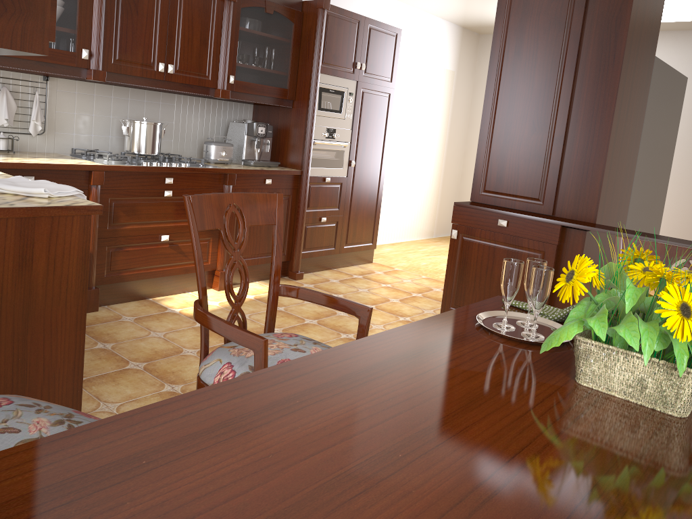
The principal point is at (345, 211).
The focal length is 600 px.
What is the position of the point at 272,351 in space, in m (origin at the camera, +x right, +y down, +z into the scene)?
(-0.18, 0.33, 1.42)

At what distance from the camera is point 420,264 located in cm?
551

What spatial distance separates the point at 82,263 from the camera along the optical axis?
6.29ft

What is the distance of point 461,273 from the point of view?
3418 mm

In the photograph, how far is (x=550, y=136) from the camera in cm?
324

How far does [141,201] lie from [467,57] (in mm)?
4767

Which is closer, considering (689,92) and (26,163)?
(26,163)

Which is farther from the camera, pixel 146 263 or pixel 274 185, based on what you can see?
pixel 274 185

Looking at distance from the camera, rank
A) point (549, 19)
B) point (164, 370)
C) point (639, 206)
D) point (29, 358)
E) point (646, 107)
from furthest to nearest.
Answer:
point (639, 206)
point (646, 107)
point (549, 19)
point (164, 370)
point (29, 358)

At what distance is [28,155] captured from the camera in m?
3.27

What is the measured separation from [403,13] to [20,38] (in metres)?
4.76

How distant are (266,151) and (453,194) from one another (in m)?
3.48

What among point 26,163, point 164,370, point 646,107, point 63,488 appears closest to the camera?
point 63,488

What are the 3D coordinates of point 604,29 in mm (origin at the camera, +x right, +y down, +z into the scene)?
(1323, -933, 3057)

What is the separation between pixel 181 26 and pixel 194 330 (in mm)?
1800

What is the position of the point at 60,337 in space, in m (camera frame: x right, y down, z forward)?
(-0.91, 0.40, 1.90)

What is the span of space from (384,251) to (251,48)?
266 centimetres

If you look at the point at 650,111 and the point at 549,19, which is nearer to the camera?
the point at 549,19

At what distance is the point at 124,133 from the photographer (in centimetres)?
362

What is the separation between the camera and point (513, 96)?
3.36m

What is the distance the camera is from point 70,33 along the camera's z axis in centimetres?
310

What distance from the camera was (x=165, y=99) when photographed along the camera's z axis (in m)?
4.10

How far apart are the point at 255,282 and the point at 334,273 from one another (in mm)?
760
